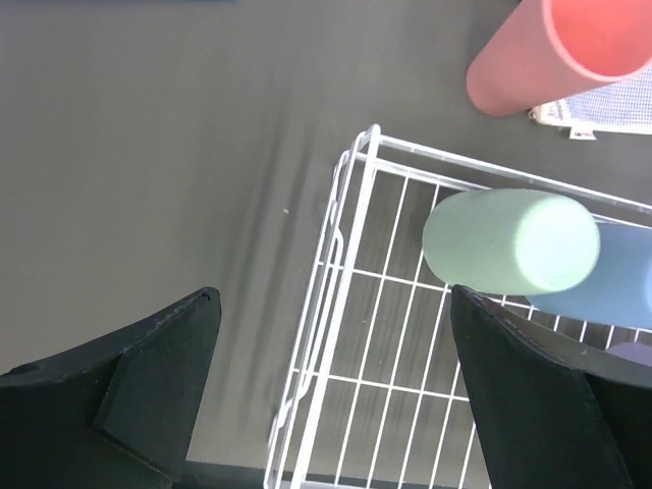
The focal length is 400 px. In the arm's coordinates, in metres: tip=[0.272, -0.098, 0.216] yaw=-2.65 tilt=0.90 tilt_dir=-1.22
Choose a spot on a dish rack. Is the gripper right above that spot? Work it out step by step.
Dish rack: pixel (316, 340)
Spot straight below the gripper: (297, 271)
Offset right in the picture ~ 0.014 m
Offset up in the picture ~ -0.057 m
Picture right, in the arm's axes = (cos(yaw), sin(yaw)) = (cos(-2.65), sin(-2.65)) = (-0.882, -0.472)
Picture up, in the arm's axes = (-sin(yaw), cos(yaw)) = (0.472, -0.882)
Move = offset right * picture right + offset up * picture up = 0.014 * (-0.882, -0.472) + (-0.057) * (0.472, -0.882) = (-0.039, 0.044) m
Goal = tip + move = (0.272, -0.098) + (-0.039, 0.044) = (0.233, -0.054) m
Distance to move = sqrt((-0.039)**2 + 0.044**2) = 0.059 m
Lined up (within 0.02 m)? 0.059 >= 0.02, so no
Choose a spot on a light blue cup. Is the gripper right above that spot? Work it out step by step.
Light blue cup: pixel (614, 295)
Spot straight below the gripper: (297, 271)
Offset right in the picture ~ 0.186 m
Offset up in the picture ~ -0.013 m
Picture right, in the arm's axes = (cos(yaw), sin(yaw)) = (cos(-2.65), sin(-2.65)) = (-0.882, -0.472)
Picture up, in the arm's axes = (-sin(yaw), cos(yaw)) = (0.472, -0.882)
Move = offset right * picture right + offset up * picture up = 0.186 * (-0.882, -0.472) + (-0.013) * (0.472, -0.882) = (-0.170, -0.076) m
Goal = tip + move = (0.272, -0.098) + (-0.170, -0.076) = (0.102, -0.174) m
Distance to move = sqrt((-0.170)**2 + (-0.076)**2) = 0.186 m
Lined up (within 0.02 m)? 0.186 >= 0.02, so no
